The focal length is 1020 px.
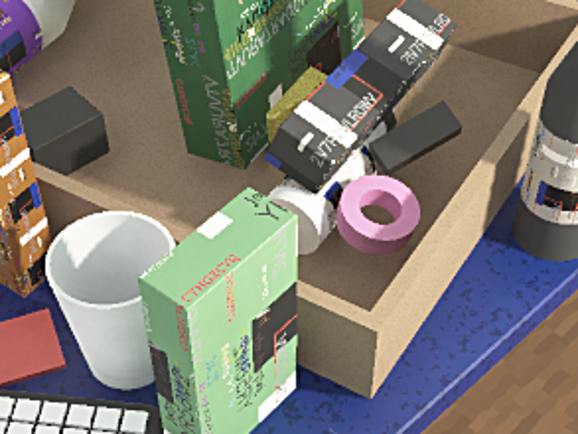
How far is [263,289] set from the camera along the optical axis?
0.60 m

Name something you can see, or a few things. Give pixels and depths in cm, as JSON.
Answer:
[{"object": "tile", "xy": [20, 350], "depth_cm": 73.0}]

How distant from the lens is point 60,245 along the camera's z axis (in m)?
0.67

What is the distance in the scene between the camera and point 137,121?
2.995 feet

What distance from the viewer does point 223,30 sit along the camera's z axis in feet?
2.54

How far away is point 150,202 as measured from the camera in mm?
841

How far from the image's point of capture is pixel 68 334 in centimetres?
74.7

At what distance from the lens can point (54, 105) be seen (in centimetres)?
86.0

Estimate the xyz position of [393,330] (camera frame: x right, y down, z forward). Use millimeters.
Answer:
(69, 76, 687)

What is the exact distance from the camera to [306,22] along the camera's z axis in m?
0.88

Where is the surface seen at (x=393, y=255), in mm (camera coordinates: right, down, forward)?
(80, 30, 798)
